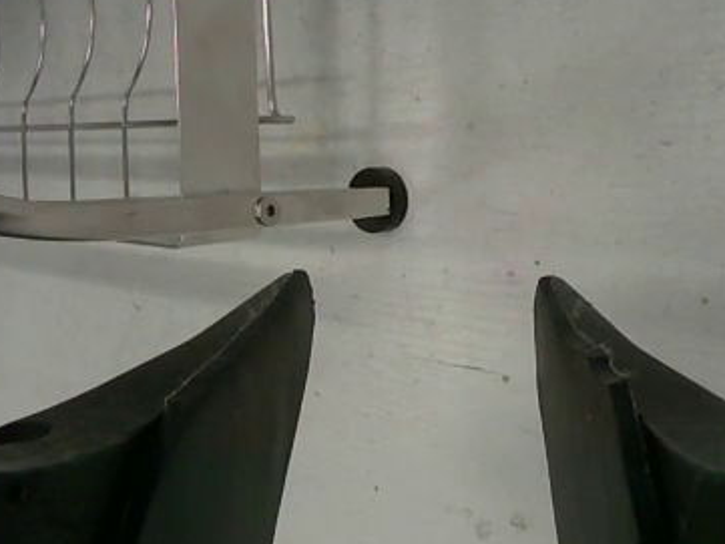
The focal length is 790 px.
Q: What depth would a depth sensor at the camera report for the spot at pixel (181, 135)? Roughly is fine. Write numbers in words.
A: Two hundred twenty-eight millimetres.
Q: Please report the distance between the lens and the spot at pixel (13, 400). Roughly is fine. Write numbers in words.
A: Four hundred ninety-eight millimetres.
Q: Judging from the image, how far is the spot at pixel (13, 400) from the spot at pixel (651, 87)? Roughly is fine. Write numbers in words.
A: Four hundred twenty-five millimetres.
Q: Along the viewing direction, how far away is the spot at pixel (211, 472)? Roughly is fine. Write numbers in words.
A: Ninety-four millimetres.
